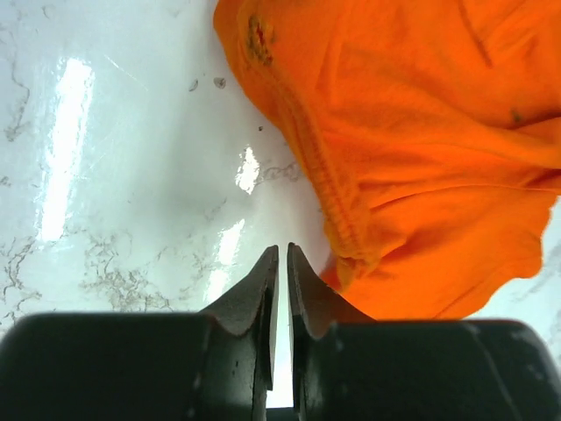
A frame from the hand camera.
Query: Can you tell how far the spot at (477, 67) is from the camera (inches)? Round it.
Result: 8 inches
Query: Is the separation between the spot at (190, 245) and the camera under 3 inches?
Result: no
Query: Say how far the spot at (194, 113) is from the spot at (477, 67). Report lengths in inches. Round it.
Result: 6 inches
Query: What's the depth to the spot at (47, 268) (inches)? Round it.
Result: 6 inches
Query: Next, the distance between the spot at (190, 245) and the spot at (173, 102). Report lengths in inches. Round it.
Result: 3 inches
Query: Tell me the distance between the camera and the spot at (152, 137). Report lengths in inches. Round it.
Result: 6 inches
